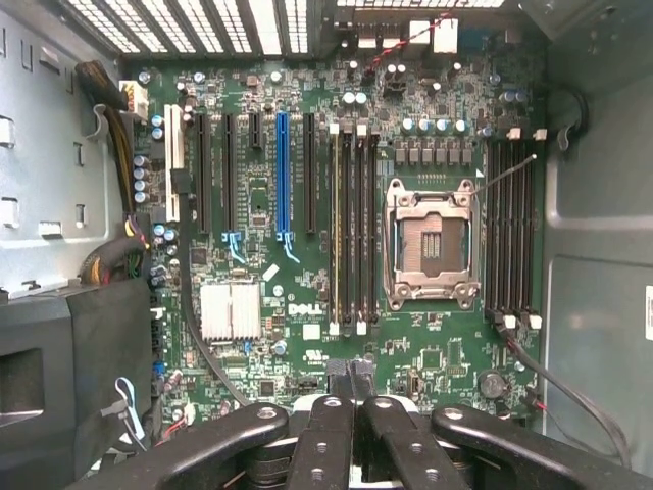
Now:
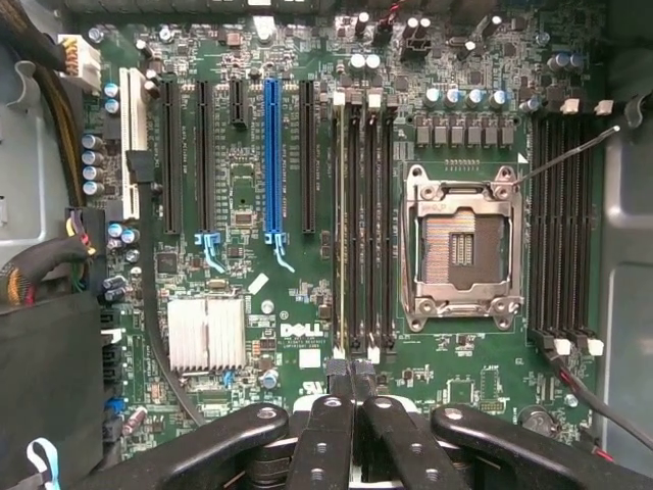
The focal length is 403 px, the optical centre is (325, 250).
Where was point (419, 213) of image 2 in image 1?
[397, 217]
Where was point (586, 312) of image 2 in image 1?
[530, 295]
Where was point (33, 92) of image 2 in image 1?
[104, 126]
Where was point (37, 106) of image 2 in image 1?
[104, 136]
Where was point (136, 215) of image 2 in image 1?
[176, 219]
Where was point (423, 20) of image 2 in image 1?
[400, 67]
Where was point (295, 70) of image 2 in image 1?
[300, 104]
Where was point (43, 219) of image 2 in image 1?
[107, 222]
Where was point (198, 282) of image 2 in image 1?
[223, 271]
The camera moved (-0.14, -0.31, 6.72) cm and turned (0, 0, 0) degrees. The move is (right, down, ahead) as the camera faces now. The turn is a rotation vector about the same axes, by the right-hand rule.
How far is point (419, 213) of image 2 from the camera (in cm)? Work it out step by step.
Match in image 1: (397, 217)
Lens distortion: small
Corrected for the turn = (397, 217) rotated by (0, 0, 0) degrees = (397, 217)
Disparity in x = 397 - 419 = -22 px
Pixels from centre = 397 - 325 = 72 px
Depth = (focal length * move right - pixels from centre * move ahead) / disparity = (403 * (-0.14) - 72 * 6.72) / (-22) = (-56.42 - 483.84) / (-22) = -540.26 / (-22) = 24.6 cm
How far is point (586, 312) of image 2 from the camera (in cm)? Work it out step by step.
Match in image 1: (530, 295)
Lens distortion: small
Corrected for the turn = (530, 295) rotated by (0, 0, 0) degrees = (530, 295)
Disparity in x = 530 - 586 = -56 px
Pixels from centre = 530 - 325 = 205 px
Depth = (focal length * move right - pixels from centre * move ahead) / disparity = (403 * (-0.14) - 205 * 6.72) / (-56) = (-56.42 - 1377.6) / (-56) = -1434.02 / (-56) = 25.6 cm
